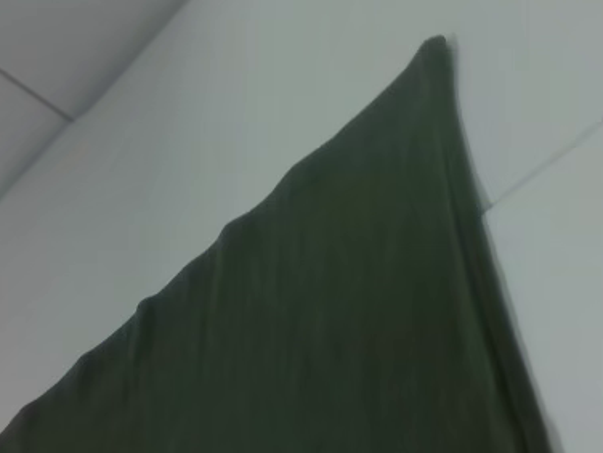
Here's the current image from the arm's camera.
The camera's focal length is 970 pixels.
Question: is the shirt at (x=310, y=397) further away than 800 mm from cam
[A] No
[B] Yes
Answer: [A] No

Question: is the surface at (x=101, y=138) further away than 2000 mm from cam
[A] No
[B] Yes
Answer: [A] No

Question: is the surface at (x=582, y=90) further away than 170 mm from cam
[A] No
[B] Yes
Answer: [B] Yes

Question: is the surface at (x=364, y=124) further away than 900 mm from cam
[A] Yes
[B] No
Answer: [B] No

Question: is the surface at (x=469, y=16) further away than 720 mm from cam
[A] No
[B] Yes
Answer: [A] No

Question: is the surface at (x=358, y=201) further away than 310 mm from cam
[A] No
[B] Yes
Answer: [B] Yes

